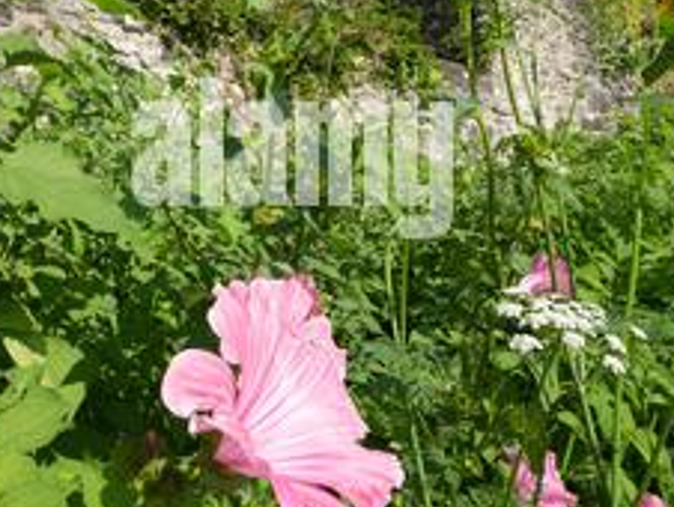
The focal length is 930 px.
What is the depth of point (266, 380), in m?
0.320
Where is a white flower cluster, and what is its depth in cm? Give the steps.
Location: (562, 326)
Edge pixels: (499, 308), (642, 338)
Size in pixels = √((642 − 499)² + (338 − 308)²) = 146 px
Real size ≈ 7.1 cm
Distance = focal length × real size / size in pixels = 930 × 7.1 / 146 = 45.2 cm
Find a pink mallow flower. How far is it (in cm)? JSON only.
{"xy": [284, 407], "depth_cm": 32.1}
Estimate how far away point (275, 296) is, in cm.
33.0
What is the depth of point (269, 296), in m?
0.329
